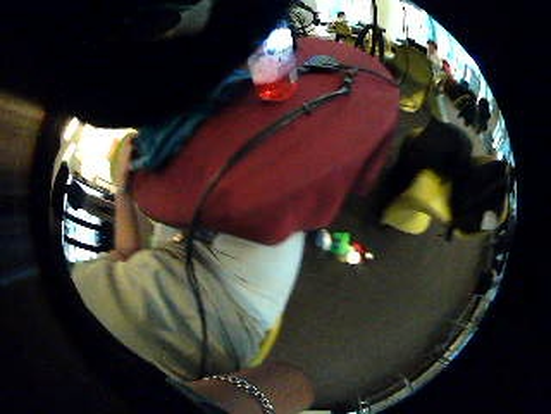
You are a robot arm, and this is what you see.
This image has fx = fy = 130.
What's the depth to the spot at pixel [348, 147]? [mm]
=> 130 millimeters.
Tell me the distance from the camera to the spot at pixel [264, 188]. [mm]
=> 141 millimeters.
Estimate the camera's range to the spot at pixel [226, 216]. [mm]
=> 149 millimeters.
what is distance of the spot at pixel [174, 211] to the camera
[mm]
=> 167 millimeters.
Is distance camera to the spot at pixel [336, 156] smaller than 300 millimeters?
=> Yes.
